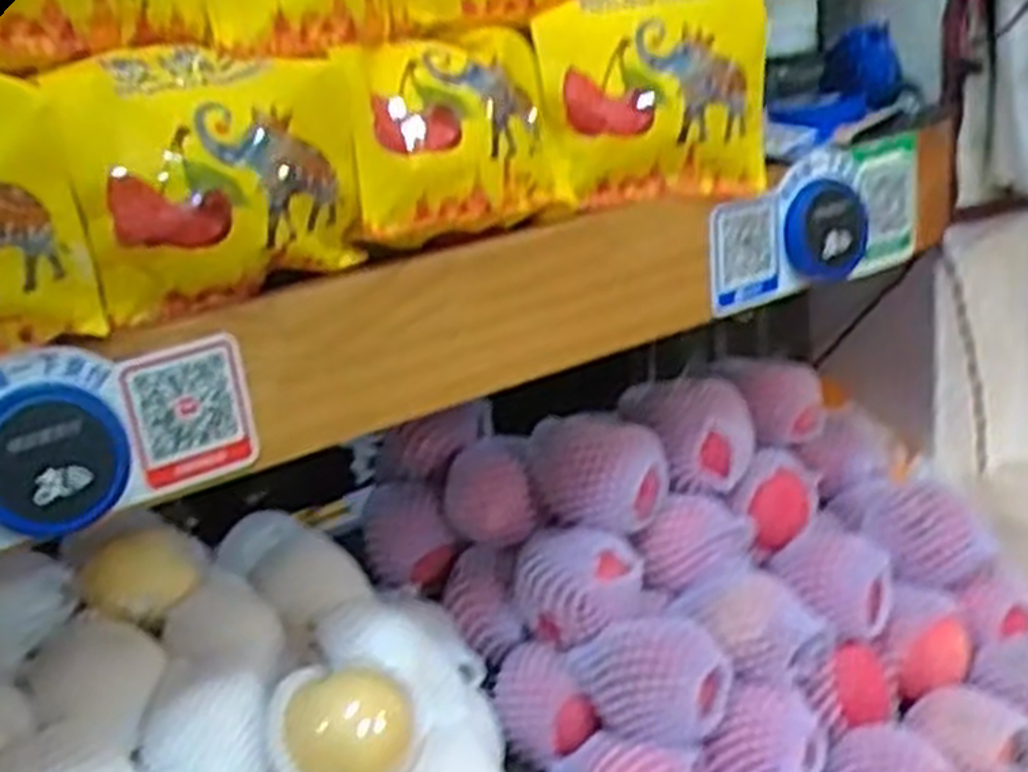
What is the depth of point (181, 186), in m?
0.59
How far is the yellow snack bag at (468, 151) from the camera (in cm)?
69.3
